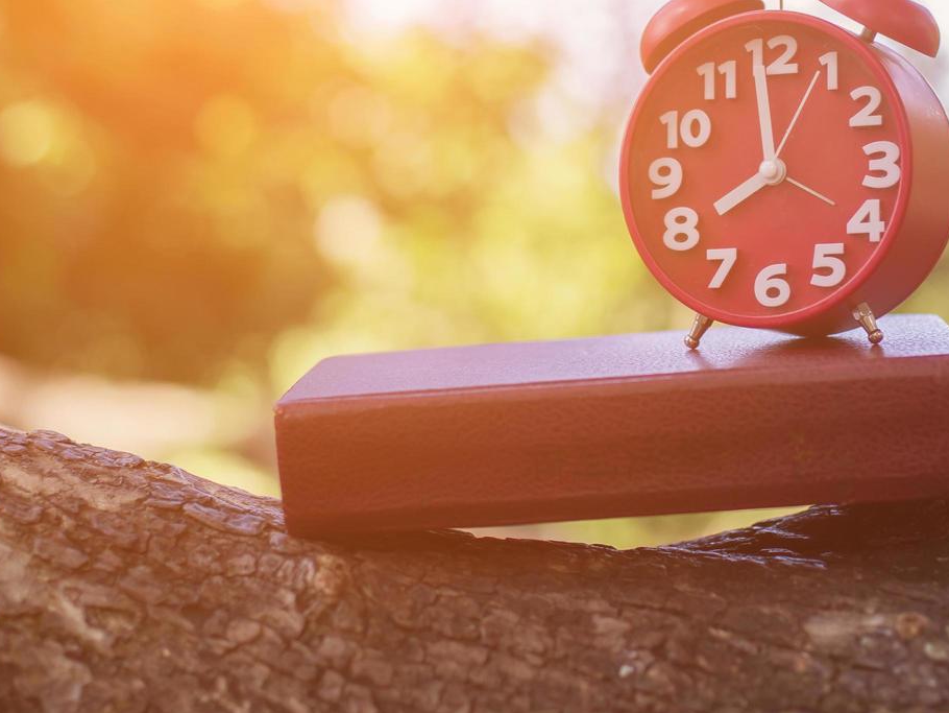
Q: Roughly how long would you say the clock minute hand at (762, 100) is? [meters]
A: 0.035 meters
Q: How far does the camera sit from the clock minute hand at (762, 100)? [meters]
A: 0.549 meters
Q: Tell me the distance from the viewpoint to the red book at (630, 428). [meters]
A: 0.508 meters
